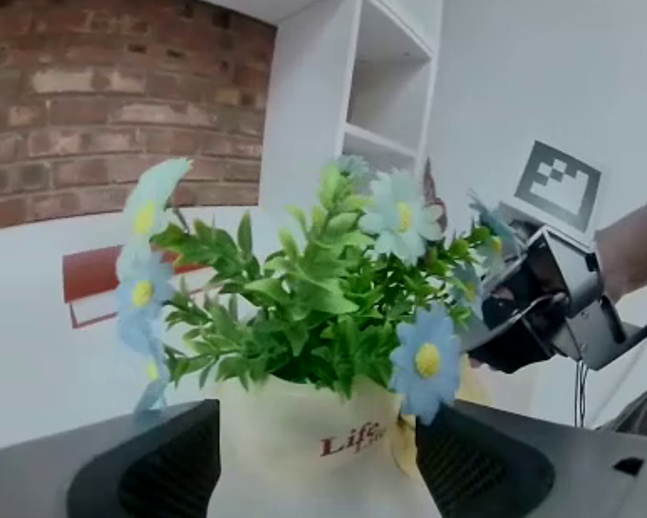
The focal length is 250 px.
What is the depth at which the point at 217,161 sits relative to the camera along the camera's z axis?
1.831 feet

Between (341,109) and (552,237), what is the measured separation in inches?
14.02

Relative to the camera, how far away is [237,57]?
0.497 m

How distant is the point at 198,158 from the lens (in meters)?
0.526

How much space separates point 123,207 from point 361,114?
63.0 centimetres

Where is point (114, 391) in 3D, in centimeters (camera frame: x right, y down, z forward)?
(-17.1, 10.5, 15.4)

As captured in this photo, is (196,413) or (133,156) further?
(133,156)

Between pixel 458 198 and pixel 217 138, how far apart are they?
757 millimetres

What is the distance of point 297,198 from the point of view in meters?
0.480

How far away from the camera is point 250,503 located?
0.106m

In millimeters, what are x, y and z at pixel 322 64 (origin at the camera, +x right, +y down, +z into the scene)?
(-1, -339, 385)

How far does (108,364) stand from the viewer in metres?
0.176

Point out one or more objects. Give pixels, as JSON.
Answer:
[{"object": "flower pot", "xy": [317, 463]}, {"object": "foliage", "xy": [304, 305]}]

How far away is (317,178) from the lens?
43.3 centimetres

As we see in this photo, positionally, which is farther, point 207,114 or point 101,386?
point 207,114

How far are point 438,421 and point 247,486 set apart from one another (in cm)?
12.9

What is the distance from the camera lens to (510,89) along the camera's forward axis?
614 millimetres

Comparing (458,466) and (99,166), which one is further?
(99,166)
